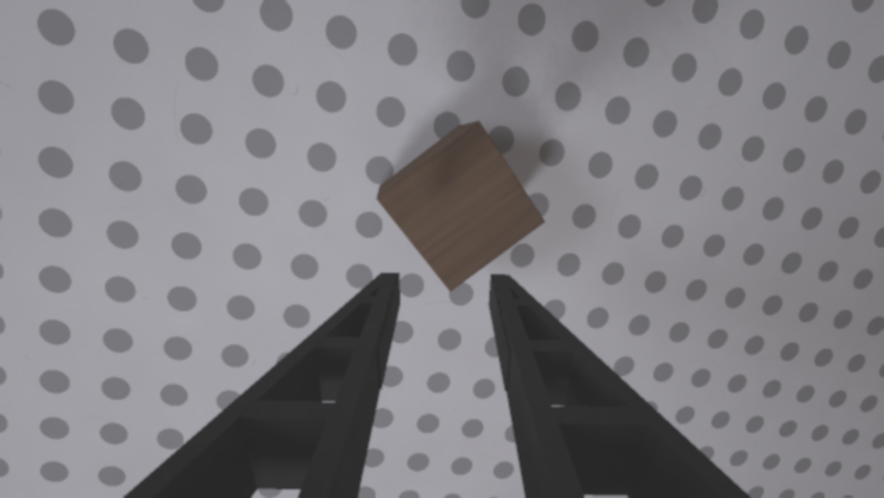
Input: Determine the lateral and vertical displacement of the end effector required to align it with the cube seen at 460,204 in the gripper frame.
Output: 6 millimeters to the right and 11 millimeters up
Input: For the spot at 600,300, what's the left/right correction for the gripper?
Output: 85 millimeters to the right
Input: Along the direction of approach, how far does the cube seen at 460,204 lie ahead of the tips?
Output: 45 millimeters
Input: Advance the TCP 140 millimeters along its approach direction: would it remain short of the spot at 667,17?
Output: no
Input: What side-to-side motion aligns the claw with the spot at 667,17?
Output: 102 millimeters to the right
